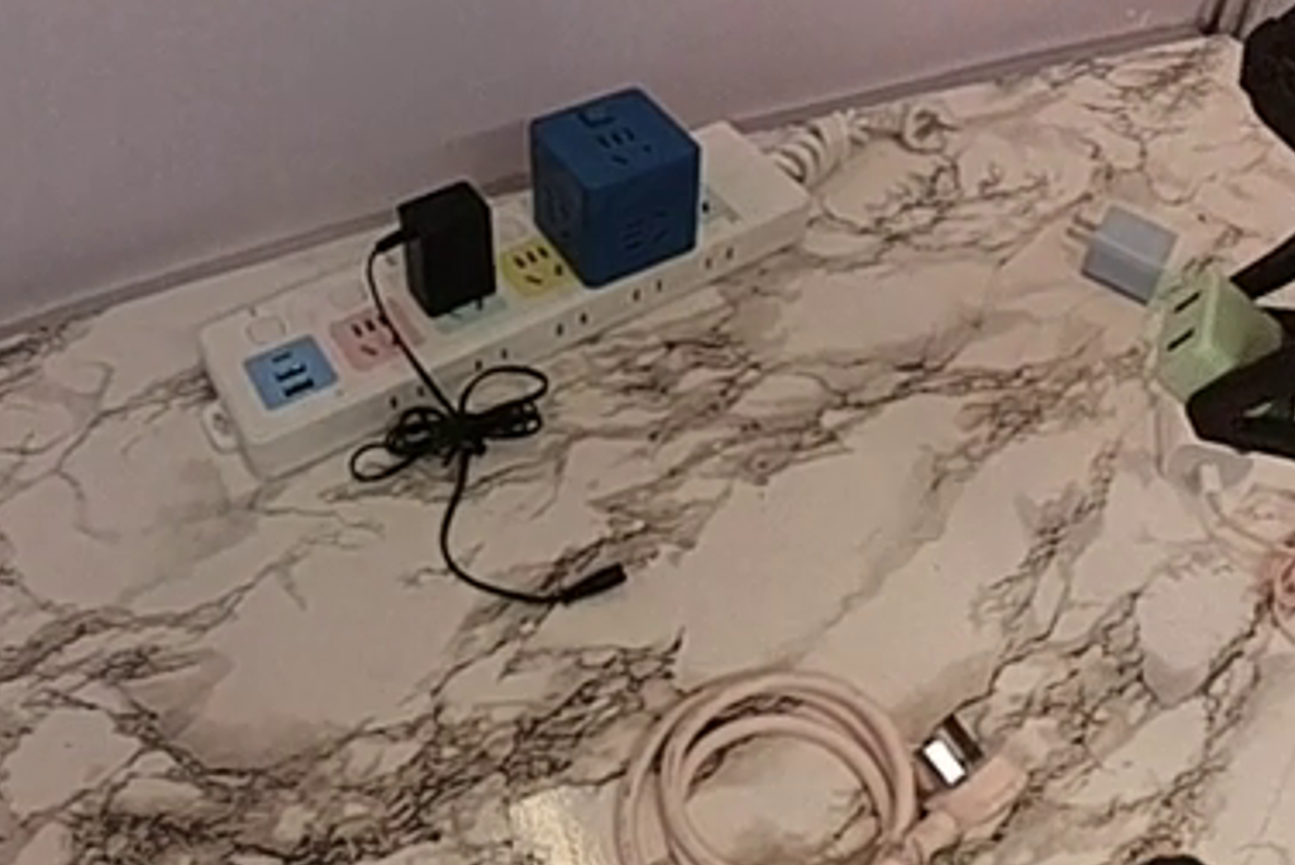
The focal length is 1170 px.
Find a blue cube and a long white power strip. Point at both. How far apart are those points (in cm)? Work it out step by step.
Blue cube: at (611, 163), depth ~ 50.0 cm
Long white power strip: at (311, 373), depth ~ 49.4 cm
Gap across the image ~ 15.9 cm
Depth gap = 50.0 - 49.4 = 0.6 cm
Straight-line distance = sqrt(gap across the image**2 + depth gap**2) = sqrt(15.9**2 + 0.6**2) = 15.9 cm
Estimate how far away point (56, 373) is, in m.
0.529
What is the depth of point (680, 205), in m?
0.525
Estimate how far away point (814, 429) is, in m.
0.517
